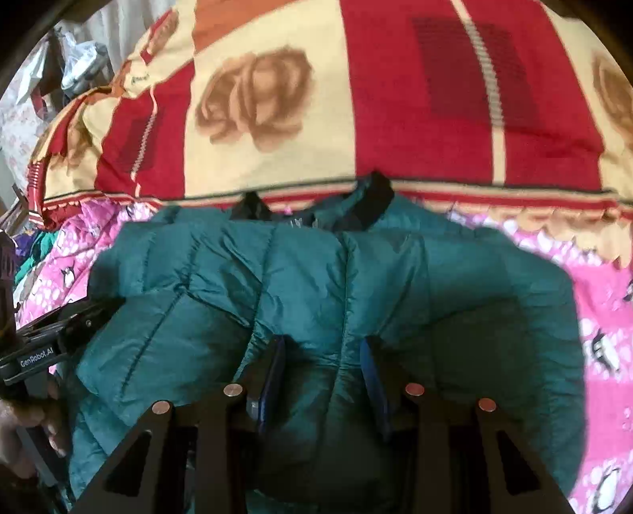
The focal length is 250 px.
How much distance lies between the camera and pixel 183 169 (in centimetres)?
33.3

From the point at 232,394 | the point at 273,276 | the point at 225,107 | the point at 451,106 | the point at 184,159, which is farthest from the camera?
the point at 184,159

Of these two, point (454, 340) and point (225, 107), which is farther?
point (225, 107)

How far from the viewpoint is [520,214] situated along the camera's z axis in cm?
17.1

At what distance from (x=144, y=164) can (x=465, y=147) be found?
49.3 centimetres

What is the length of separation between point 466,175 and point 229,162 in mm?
275

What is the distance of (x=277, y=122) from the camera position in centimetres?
24.7

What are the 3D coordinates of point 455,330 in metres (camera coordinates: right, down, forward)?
(0.072, 0.037, 0.109)

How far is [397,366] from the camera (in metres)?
0.084

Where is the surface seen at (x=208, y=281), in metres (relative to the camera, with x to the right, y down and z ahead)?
(-0.063, 0.014, 0.135)

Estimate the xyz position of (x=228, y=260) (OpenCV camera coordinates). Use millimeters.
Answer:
(-53, 1, 142)

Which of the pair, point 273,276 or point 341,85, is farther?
point 341,85

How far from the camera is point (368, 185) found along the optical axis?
0.686 ft

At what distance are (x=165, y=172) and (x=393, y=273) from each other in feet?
1.315

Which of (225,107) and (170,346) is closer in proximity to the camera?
(170,346)

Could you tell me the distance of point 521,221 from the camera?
171 mm

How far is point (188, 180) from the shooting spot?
1.092 feet

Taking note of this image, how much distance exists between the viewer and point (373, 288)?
122 mm

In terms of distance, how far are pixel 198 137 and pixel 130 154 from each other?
0.681 feet

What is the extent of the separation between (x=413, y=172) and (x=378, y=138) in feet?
0.154

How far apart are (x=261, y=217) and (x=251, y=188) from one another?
0.057m

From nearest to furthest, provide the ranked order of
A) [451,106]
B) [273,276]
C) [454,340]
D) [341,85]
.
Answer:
[454,340] → [273,276] → [451,106] → [341,85]

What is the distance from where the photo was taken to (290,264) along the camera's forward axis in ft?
0.438
